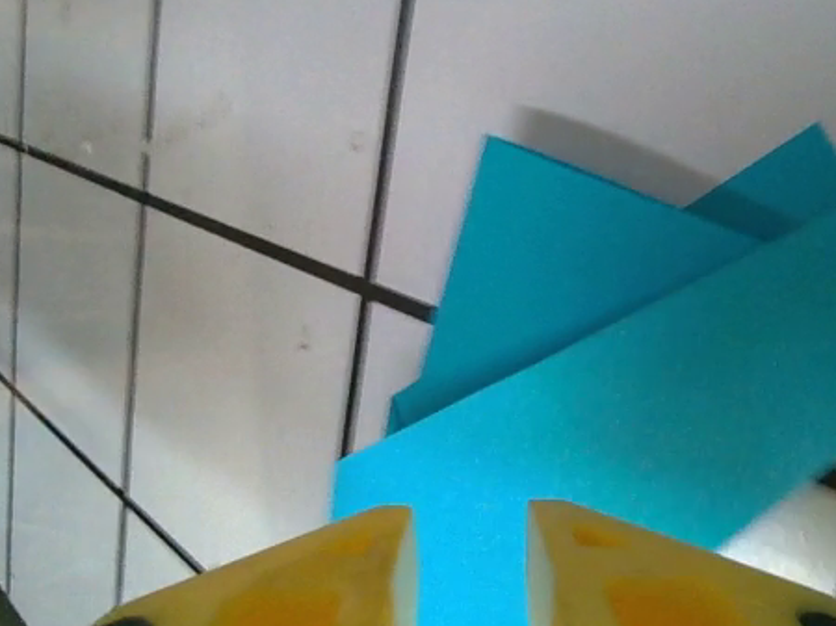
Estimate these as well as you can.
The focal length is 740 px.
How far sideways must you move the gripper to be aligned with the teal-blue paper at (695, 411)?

Right by 3.1 cm

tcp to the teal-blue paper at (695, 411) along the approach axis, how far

1.2 cm

